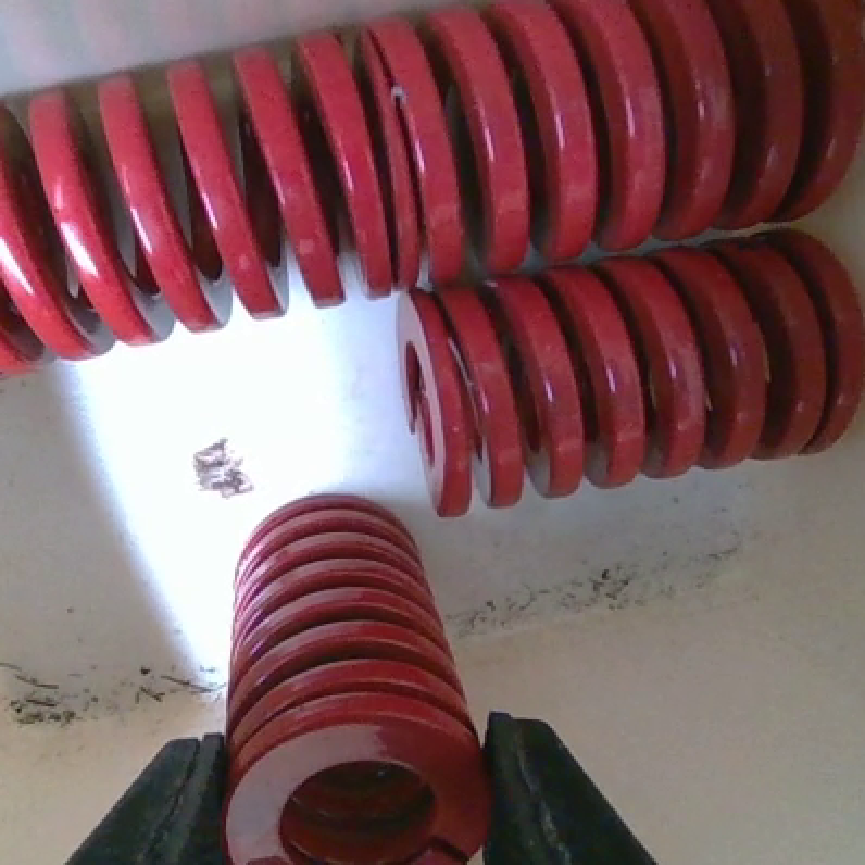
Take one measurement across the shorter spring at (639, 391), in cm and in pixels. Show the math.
Actual size ≈ 2.8 cm
Edge pixels: (617, 259), (654, 476)
Size in the image = √((654 - 617)² + (476 - 259)²) = 220 px
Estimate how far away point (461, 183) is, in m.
0.09
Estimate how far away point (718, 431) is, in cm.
10.3
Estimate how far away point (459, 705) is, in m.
0.09
